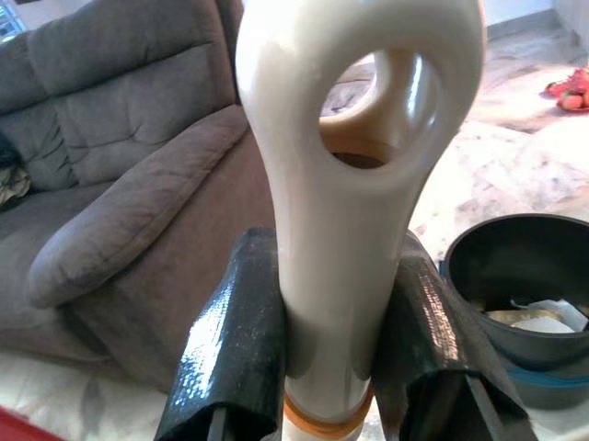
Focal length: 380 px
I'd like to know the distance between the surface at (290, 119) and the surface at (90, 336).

38.4 in

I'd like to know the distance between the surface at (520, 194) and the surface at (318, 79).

53.8 in

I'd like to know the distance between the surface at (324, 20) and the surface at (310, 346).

2.3 in

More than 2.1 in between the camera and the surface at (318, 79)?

yes

